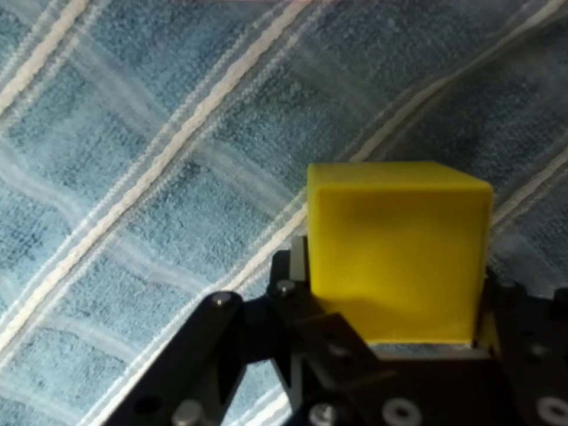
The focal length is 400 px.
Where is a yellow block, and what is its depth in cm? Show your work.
Position in the image: (398, 213)
Edges: (308, 252), (485, 252)
Apparent size = 485 - 308 = 177 px
Real size ~ 5.1 cm
Depth = focal length * real size / apparent size = 400 * 5.1 / 177 = 11.5 cm
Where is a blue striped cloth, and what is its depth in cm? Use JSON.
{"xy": [129, 120], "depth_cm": 14.5}
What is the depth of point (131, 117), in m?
0.144
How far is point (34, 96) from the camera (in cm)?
14.3
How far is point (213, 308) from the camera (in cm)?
11.3
